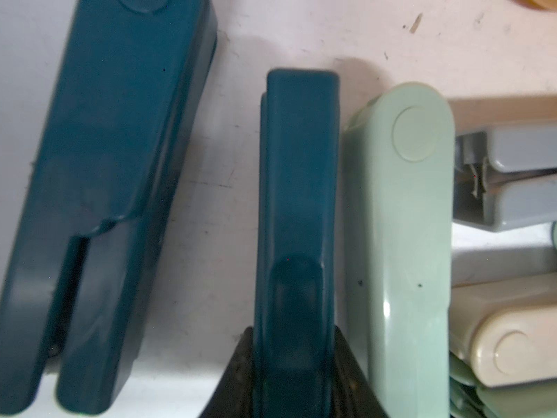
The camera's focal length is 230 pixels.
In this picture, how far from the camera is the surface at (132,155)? Roughly 0.07m from the viewpoint.
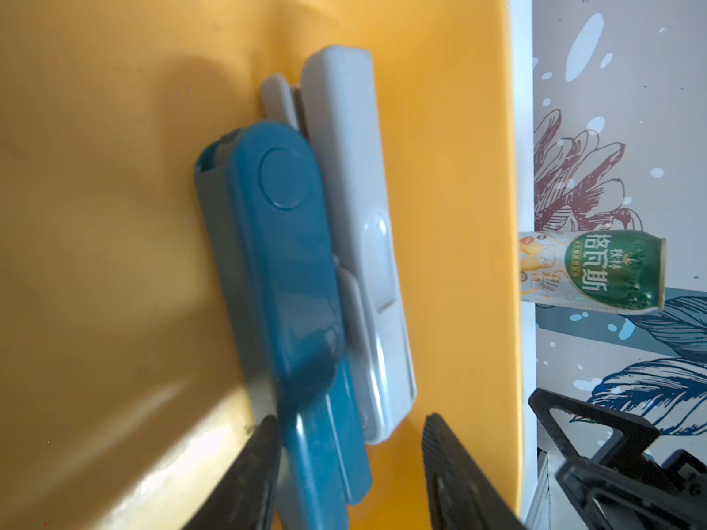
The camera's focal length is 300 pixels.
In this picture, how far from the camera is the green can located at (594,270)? Roughly 0.24m from the viewpoint.
